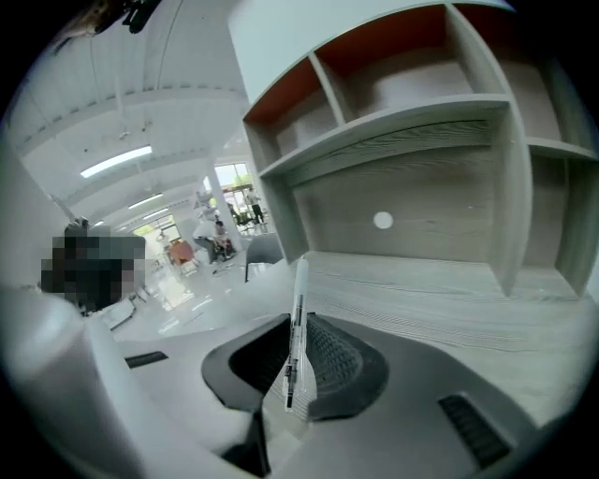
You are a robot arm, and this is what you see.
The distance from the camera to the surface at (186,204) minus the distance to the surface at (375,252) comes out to 122.9 in.
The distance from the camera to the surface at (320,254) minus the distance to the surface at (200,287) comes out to -64.8 in.
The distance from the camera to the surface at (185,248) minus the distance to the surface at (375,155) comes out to 113.7 in.
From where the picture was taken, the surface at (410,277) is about 10.9 in away.
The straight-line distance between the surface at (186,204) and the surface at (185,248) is 56.1 in.
